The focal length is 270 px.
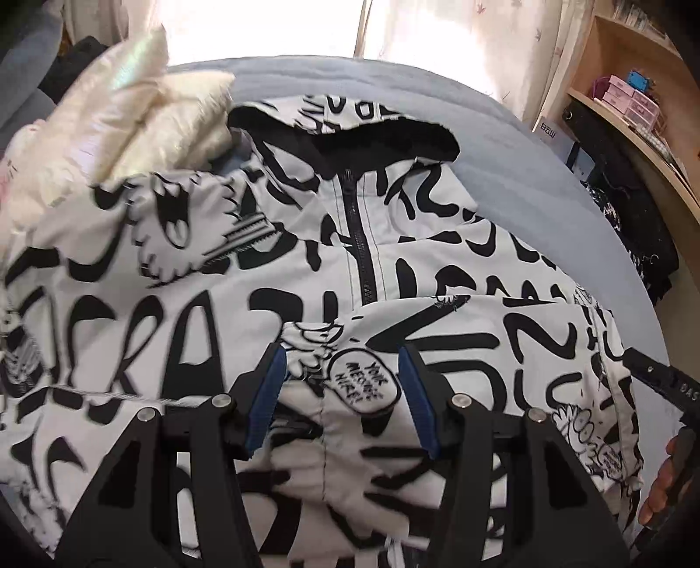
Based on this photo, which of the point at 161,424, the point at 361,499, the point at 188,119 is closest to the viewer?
the point at 161,424

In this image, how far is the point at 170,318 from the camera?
0.179m

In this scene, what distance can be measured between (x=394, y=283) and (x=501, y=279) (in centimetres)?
12.4

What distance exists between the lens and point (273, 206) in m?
0.237

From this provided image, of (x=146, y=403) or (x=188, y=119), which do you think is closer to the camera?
(x=146, y=403)

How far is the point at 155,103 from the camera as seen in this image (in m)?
0.186

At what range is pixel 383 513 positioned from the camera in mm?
126

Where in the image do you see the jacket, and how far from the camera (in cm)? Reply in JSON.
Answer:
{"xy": [184, 306], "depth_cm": 18.6}

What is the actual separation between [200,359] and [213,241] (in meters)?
0.098

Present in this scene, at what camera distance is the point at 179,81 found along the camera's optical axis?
0.662 ft

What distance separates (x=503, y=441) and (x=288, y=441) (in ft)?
0.434

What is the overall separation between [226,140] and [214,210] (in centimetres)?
13.9

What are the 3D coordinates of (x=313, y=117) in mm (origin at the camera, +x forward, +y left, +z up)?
(341, 48, 243)

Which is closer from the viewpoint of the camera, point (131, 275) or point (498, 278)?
point (131, 275)

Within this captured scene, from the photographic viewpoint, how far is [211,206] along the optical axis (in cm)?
20.6

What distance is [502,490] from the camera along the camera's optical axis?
0.125 meters

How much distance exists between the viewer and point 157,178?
170 millimetres

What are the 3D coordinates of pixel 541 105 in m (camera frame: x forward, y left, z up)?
(0.882, -1.007, 0.920)
